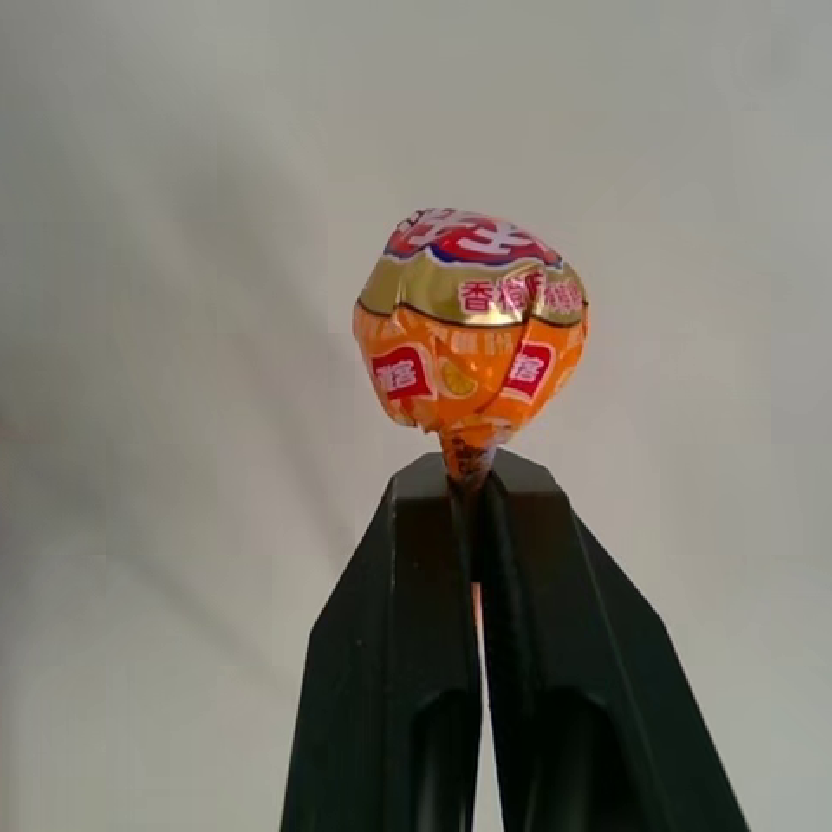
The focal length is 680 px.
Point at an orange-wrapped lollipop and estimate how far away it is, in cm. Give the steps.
Position in the image: (470, 342)
Edge pixels: (385, 411), (538, 241)
Span in pixels = √((538 - 385)² + (411 - 241)²) = 229 px
Actual span ≈ 2.9 cm
Depth = focal length × actual span / span in pixels = 680 × 2.9 / 229 = 8.6 cm
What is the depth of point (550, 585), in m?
0.069
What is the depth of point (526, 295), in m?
0.081
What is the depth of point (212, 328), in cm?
14.4
